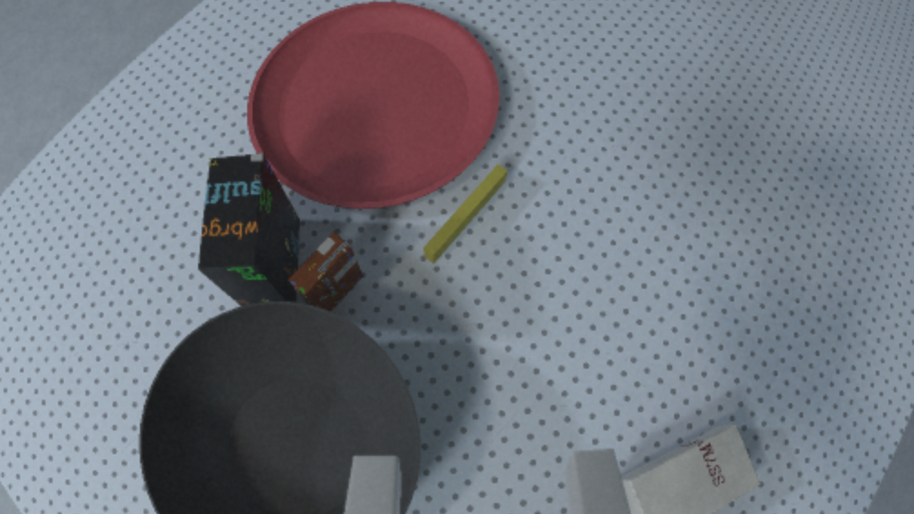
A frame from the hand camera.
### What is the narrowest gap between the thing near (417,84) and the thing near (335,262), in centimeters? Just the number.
4

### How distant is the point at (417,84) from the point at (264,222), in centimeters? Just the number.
20

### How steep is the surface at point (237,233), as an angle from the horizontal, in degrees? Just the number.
0

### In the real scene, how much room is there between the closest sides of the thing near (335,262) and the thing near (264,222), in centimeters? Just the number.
1

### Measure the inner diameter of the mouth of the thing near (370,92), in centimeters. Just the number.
20

